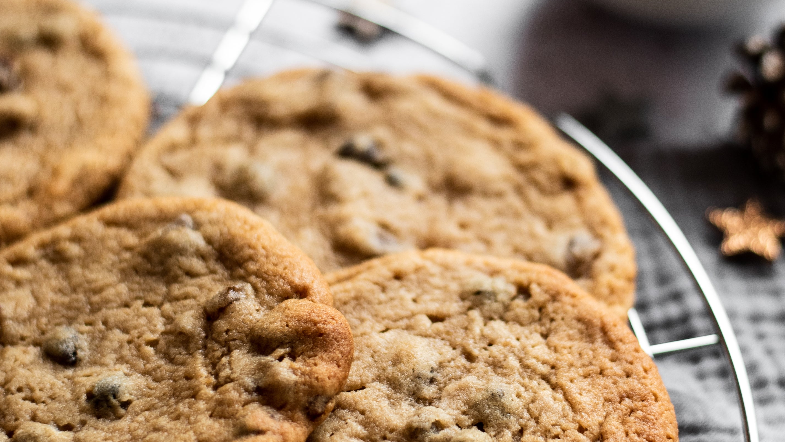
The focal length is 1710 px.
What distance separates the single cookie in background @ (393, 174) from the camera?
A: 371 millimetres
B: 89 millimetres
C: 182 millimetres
A

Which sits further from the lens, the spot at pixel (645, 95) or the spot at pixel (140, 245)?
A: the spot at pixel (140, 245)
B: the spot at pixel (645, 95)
B

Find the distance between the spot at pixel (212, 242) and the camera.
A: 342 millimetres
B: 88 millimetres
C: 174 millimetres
A

